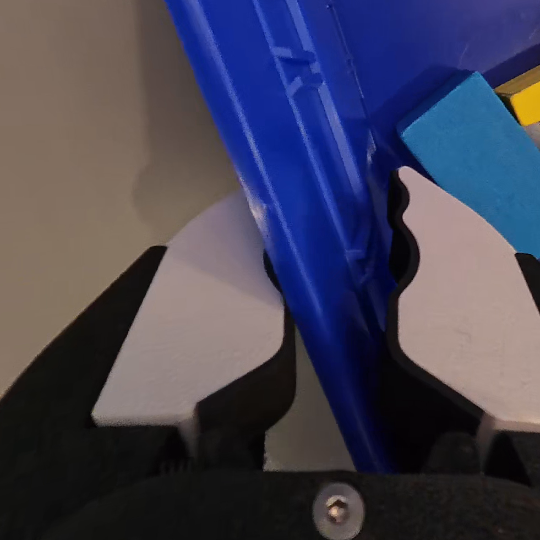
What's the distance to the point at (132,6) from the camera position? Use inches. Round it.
Its depth is about 6 inches.
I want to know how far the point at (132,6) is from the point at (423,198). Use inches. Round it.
approx 5 inches
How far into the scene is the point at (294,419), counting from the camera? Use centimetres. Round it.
Somewhere near 23 centimetres.
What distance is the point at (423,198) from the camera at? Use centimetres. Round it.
Approximately 10 centimetres.
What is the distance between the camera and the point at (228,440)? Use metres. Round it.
Estimated at 0.07 metres.
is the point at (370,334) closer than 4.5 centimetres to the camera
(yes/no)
No
